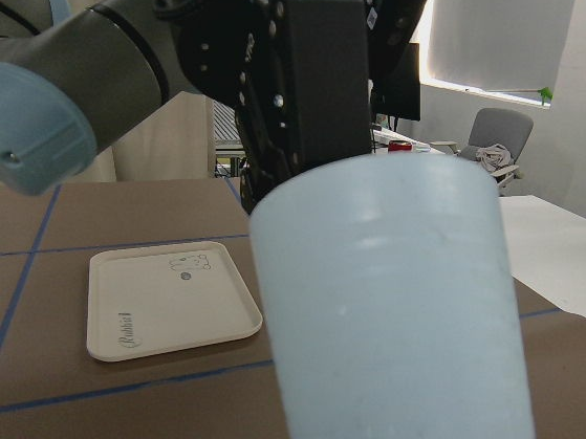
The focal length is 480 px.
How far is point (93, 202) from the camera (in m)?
1.06
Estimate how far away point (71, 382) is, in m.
0.55
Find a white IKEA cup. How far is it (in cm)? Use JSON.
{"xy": [362, 364], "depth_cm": 13.8}
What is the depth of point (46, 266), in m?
0.79
